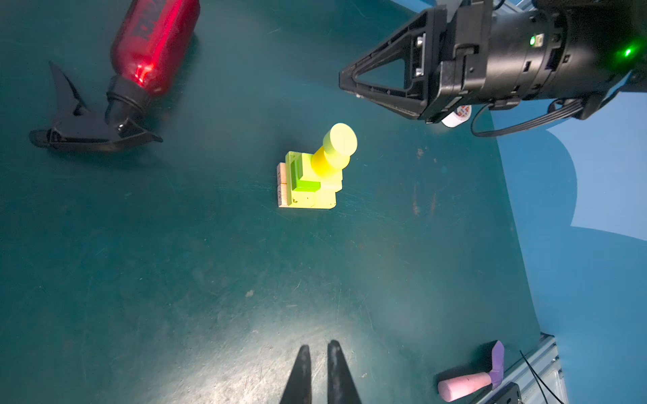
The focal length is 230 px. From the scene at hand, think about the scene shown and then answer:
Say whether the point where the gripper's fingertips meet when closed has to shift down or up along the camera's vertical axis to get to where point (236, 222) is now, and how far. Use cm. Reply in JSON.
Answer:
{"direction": "up", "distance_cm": 4.6}

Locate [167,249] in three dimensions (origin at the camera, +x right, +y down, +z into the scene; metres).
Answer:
(-0.151, 0.030, 0.223)

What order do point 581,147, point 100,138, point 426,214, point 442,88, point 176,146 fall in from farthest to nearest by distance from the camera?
point 581,147, point 426,214, point 176,146, point 100,138, point 442,88

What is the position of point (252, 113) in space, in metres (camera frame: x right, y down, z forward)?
(-0.085, -0.121, 0.282)

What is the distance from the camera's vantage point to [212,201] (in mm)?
248

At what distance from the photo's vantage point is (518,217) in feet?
1.793

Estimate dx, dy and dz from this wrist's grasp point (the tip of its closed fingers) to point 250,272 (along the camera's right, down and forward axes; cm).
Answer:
(-7.8, 0.7, 16.1)

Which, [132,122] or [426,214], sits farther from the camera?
[426,214]

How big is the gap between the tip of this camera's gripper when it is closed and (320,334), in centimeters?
20.6

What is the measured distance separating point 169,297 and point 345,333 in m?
0.208

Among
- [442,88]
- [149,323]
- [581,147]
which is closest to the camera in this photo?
[442,88]

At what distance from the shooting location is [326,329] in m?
0.286

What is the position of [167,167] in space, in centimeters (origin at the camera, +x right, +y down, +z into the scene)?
(-15.8, -4.8, 23.3)

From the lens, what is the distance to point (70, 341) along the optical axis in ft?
0.605

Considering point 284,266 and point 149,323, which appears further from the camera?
point 284,266

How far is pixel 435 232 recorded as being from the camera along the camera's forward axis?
405mm

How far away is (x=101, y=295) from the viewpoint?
0.197m

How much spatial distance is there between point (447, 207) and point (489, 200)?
0.152 m

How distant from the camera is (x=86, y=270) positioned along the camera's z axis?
0.639 feet

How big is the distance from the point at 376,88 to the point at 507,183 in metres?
0.550

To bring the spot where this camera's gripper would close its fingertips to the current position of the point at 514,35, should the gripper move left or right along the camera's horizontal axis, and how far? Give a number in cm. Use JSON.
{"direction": "right", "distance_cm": 13.3}

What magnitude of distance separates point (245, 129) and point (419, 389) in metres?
0.421

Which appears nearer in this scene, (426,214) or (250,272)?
(250,272)

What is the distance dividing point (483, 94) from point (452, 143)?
0.340 m

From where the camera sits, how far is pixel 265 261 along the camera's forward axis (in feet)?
0.865

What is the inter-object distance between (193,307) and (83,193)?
13.7 cm

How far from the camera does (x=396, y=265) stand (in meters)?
0.354
